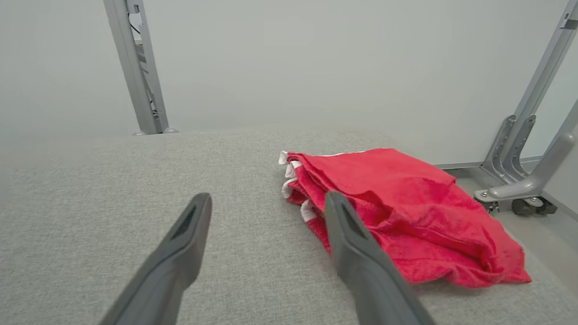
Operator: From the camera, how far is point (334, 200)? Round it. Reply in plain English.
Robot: It's roughly 10 centimeters from the lens.
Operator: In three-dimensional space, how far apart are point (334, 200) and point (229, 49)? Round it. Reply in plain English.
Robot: My estimate is 59 centimeters.
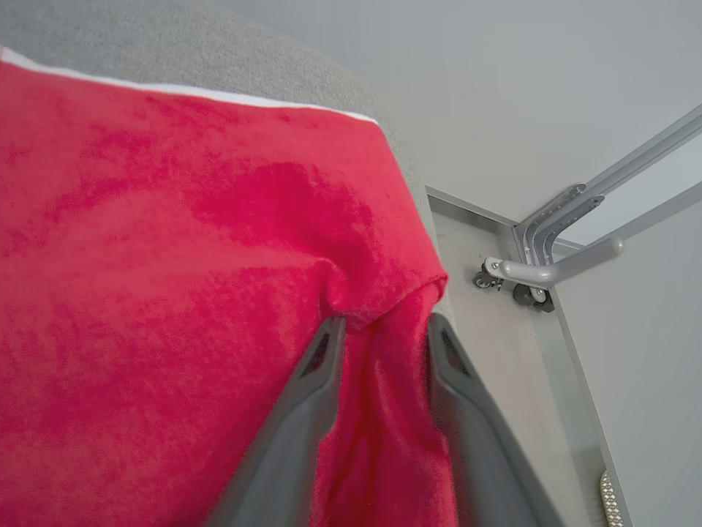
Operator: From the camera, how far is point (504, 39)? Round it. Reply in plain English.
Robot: It's roughly 50 centimeters from the lens.
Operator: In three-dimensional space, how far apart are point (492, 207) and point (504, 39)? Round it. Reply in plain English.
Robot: My estimate is 37 centimeters.
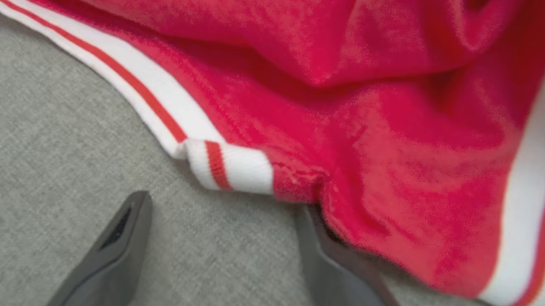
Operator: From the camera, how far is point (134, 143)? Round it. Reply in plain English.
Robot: It's roughly 12 centimeters from the lens.
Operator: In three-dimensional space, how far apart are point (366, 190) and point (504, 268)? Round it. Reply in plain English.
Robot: My estimate is 3 centimeters.
